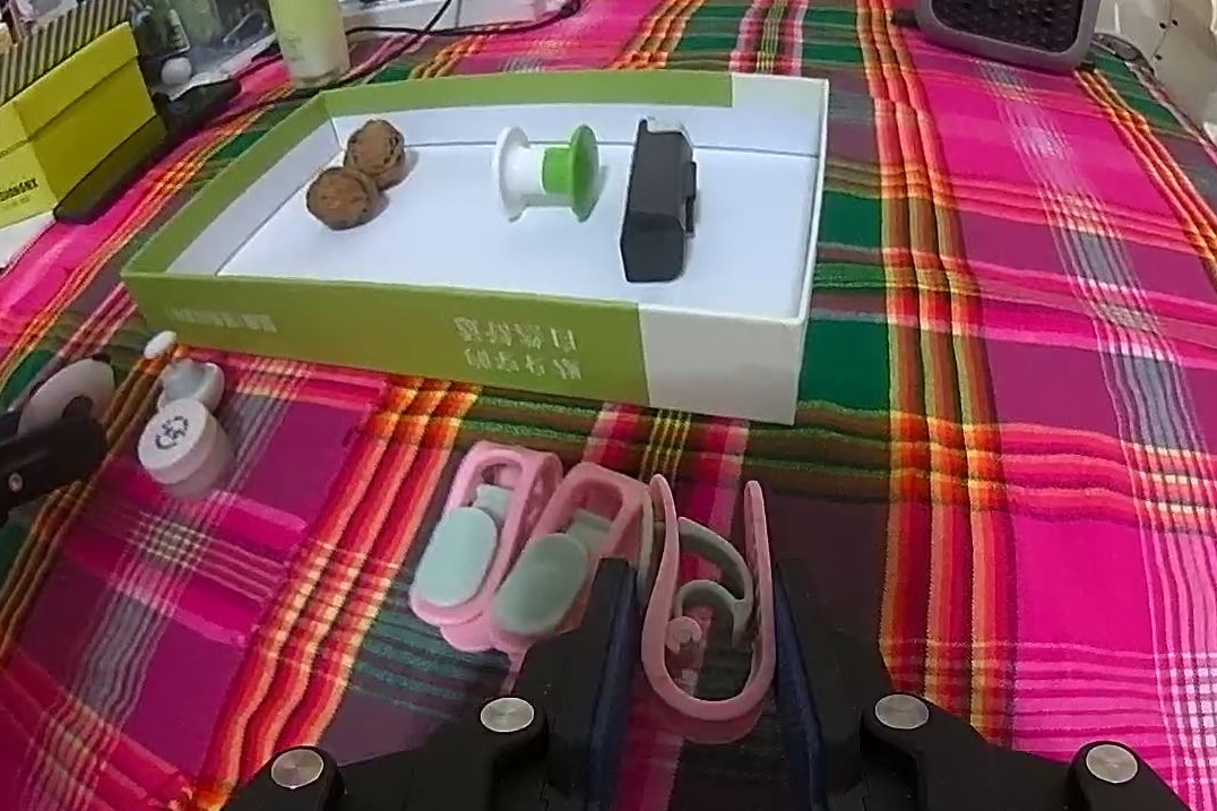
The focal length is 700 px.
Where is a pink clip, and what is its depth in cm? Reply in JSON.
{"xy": [714, 722], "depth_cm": 10.0}
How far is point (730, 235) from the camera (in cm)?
23.0
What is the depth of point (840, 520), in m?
0.157
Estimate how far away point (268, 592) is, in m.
0.147
